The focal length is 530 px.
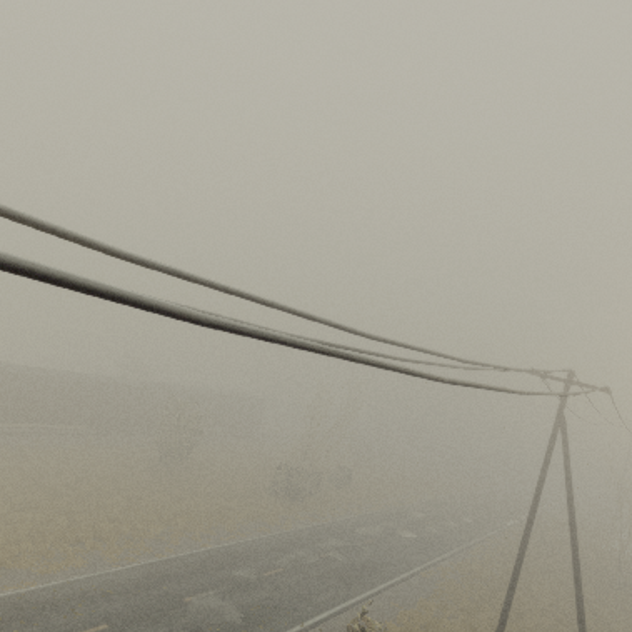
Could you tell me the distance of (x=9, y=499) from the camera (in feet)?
87.5

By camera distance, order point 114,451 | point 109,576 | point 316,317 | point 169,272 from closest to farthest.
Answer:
point 169,272 → point 316,317 → point 109,576 → point 114,451

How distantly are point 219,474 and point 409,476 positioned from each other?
2886cm

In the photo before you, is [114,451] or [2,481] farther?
[114,451]

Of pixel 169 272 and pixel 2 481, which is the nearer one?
pixel 169 272

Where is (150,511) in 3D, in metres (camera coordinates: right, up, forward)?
(-9.54, -11.40, 29.92)

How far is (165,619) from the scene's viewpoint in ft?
61.1

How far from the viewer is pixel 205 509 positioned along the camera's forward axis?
3192 centimetres

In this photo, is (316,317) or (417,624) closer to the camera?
(316,317)

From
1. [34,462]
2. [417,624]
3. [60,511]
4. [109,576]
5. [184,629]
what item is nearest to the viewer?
[184,629]

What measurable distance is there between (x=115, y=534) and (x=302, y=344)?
2632 cm

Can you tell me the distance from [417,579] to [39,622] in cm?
1997

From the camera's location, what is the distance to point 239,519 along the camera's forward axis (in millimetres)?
32099

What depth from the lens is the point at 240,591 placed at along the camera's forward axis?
2228cm
